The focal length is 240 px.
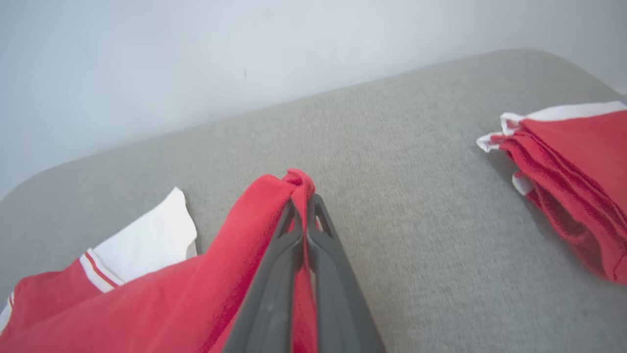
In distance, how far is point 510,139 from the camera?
0.622 feet

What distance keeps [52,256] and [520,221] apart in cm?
49.8

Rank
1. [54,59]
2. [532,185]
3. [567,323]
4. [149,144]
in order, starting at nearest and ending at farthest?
[567,323]
[532,185]
[149,144]
[54,59]

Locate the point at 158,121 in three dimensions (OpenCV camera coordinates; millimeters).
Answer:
(-358, -167, 539)

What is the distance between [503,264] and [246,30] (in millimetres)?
487

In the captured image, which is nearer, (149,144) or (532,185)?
(532,185)

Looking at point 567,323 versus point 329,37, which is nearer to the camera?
point 567,323

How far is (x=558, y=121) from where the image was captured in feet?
0.640

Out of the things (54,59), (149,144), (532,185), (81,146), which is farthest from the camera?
(81,146)

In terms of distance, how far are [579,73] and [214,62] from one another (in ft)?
1.839

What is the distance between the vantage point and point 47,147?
569mm

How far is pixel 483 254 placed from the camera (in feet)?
0.590

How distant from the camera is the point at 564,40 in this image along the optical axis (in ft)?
1.426

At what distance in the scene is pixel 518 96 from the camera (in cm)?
26.7

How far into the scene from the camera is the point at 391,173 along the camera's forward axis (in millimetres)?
236

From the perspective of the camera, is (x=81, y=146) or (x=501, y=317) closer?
(x=501, y=317)

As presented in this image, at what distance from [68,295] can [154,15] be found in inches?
16.93

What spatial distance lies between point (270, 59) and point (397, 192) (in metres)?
0.378

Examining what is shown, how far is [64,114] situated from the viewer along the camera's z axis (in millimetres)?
508

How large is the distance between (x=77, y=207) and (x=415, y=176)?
1.441ft

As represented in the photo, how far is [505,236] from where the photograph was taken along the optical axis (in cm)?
18.3

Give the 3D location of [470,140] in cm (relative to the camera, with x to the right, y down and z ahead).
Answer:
(15.7, -5.5, 23.9)

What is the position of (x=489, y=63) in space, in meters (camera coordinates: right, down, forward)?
(0.240, -0.182, 0.323)
